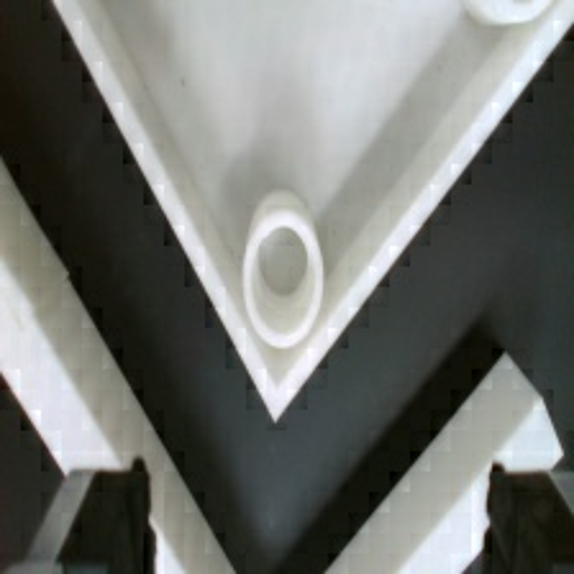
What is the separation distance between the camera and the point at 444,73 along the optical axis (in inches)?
7.11

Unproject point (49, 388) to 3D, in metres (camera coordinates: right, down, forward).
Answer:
(-0.101, 0.025, 0.171)

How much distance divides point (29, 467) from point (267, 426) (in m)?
0.12

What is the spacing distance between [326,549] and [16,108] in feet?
0.62

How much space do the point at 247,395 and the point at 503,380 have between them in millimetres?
124

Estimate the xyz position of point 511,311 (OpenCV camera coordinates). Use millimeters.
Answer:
(109, 8, 200)

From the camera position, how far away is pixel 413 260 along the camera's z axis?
19.4 centimetres

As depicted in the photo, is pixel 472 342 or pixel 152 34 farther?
pixel 472 342

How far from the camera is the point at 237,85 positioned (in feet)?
0.58

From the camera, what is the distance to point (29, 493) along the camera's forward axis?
0.674ft

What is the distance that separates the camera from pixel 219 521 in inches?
8.35

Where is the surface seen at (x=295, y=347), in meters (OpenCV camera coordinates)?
(0.002, 0.016, 0.172)

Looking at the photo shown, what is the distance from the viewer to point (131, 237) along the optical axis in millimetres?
186

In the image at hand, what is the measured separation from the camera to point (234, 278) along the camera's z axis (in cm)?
18.1

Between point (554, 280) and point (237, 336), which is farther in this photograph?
point (554, 280)

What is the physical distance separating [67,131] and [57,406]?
6.7 centimetres

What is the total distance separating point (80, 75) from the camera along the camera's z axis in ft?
0.57

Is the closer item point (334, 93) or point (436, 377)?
point (334, 93)

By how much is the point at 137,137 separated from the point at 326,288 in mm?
88

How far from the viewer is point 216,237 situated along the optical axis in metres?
0.18
